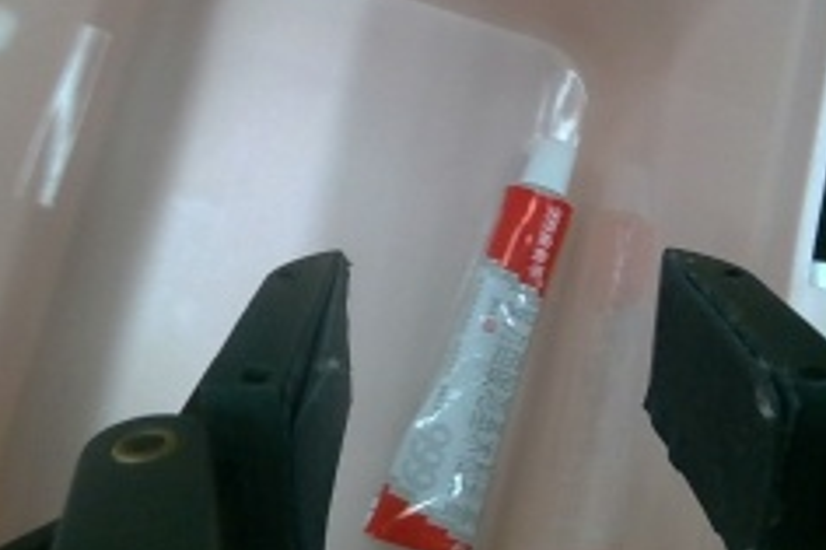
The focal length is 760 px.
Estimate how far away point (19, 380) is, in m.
0.210
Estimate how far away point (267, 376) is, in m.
0.074
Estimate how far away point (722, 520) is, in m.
0.081
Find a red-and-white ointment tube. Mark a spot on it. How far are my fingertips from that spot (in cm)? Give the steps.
Where the fingertips would meet: pixel (499, 306), depth ≈ 11.2 cm
Red-and-white ointment tube: pixel (432, 495), depth ≈ 22.1 cm
Forward = object depth - fingertip depth = 22.1 - 11.2 = 10.9 cm
Right of the fingertips ≈ -0.9 cm
Down from the fingertips ≈ 6.2 cm
Distance = sqrt(forward^2 + right^2 + down^2) = sqrt(10.9^2 + (-0.9)^2 + 6.2^2) = 12.6 cm
